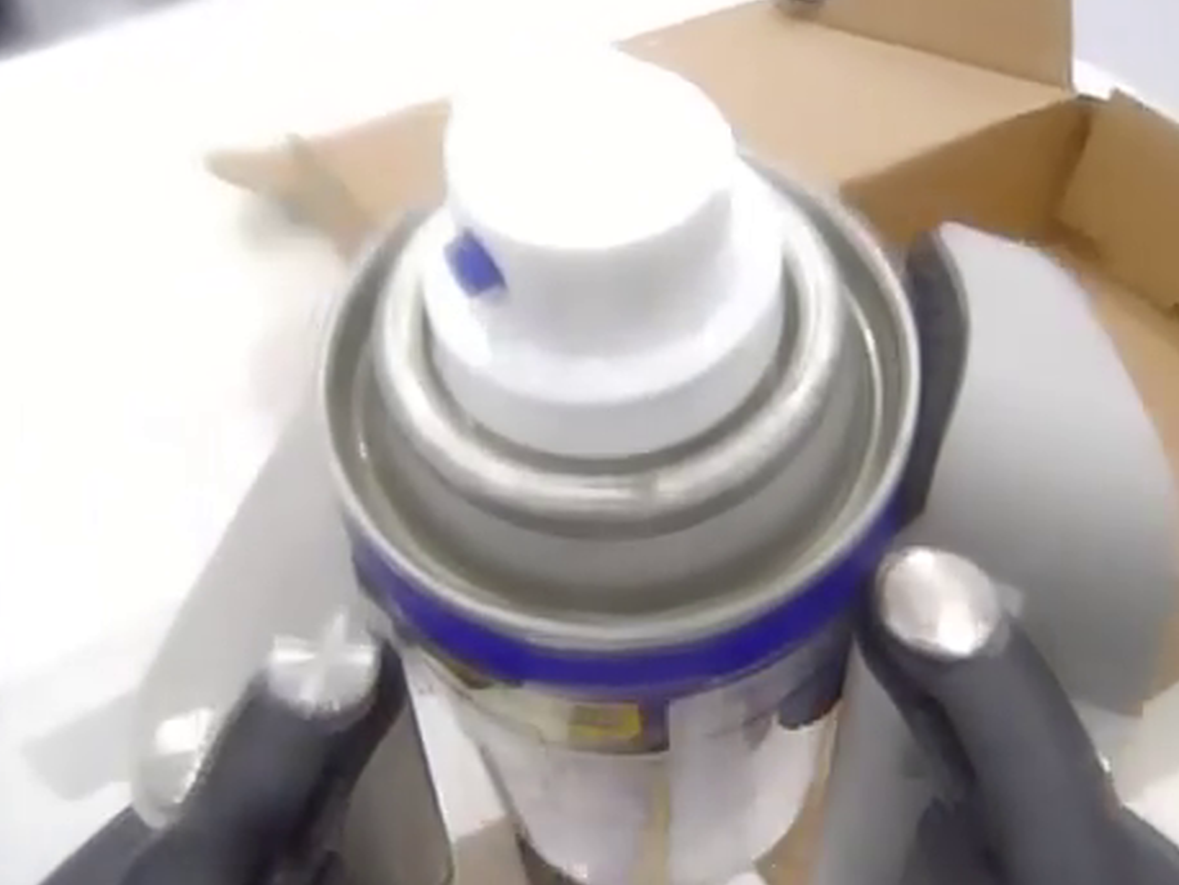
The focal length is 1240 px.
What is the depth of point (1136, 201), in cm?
52.2
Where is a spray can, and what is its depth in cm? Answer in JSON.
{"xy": [626, 387], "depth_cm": 6.9}
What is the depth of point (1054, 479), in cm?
8.3
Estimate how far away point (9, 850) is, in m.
0.383
